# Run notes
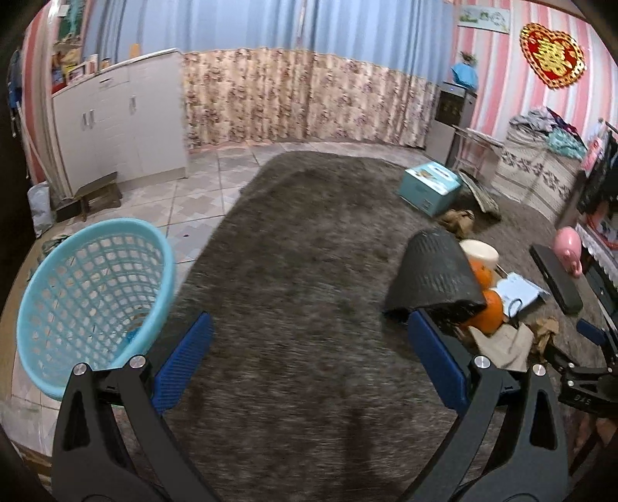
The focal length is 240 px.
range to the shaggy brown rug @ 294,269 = 220 millimetres
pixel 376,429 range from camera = 119 millimetres
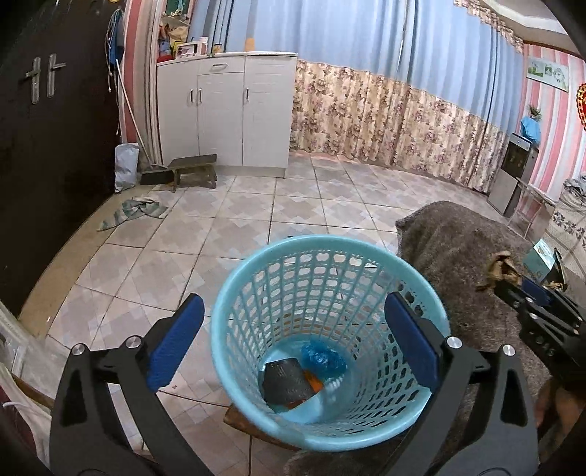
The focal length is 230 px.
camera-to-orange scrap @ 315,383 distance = 317 millimetres
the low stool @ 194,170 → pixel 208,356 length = 1246 millimetres
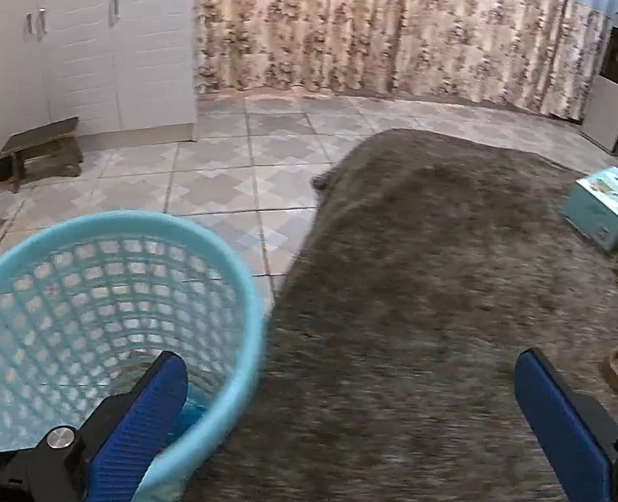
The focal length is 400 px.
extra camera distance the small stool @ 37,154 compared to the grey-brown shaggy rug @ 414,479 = 1160 millimetres
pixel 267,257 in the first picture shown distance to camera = 229 millimetres
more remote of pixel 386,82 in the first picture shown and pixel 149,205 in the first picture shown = Pixel 386,82 in the first picture shown
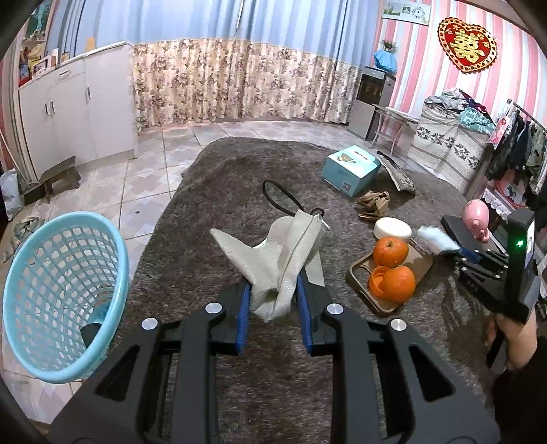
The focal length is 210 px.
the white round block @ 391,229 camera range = 266 millimetres
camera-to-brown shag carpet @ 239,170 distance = 344 millimetres
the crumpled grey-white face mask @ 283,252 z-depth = 122 millimetres
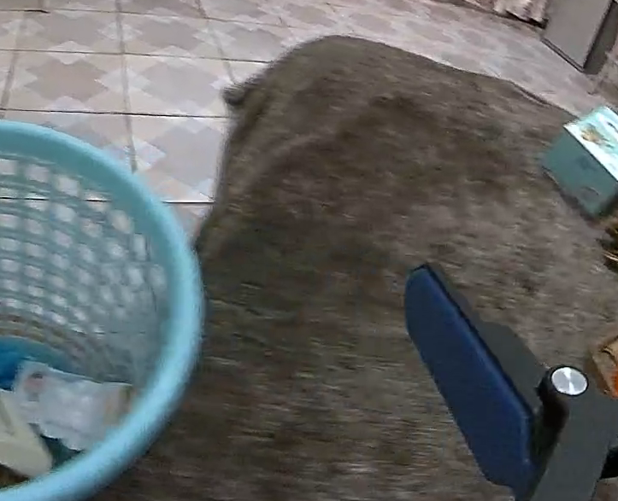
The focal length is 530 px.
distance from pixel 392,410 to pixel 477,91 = 367 millimetres
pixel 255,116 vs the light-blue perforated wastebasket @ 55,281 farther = Pixel 255,116
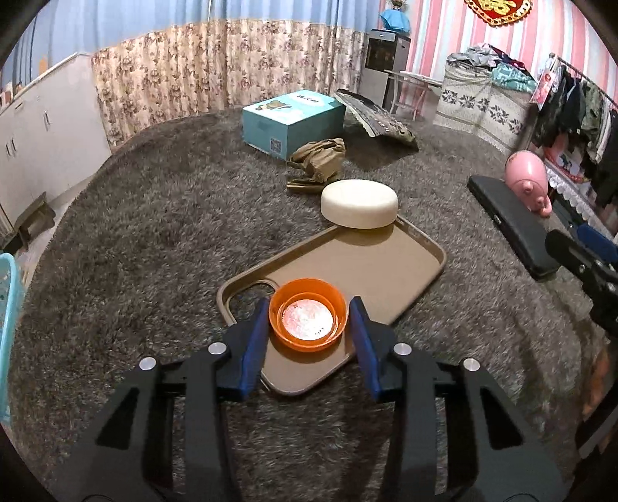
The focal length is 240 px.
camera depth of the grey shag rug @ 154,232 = 158 millimetres
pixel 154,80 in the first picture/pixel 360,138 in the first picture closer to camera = Pixel 154,80 in the first picture
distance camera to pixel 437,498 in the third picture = 163 millimetres
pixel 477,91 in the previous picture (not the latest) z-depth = 499 millimetres
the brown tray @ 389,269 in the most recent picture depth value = 153 millimetres
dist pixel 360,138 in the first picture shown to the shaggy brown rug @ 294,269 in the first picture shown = 2623 millimetres
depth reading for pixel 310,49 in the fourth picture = 1876 millimetres
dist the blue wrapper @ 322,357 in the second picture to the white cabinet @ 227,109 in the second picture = 1514 millimetres
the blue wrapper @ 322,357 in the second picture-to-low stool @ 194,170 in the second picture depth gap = 1092 millimetres
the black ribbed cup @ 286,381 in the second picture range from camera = 290 millimetres
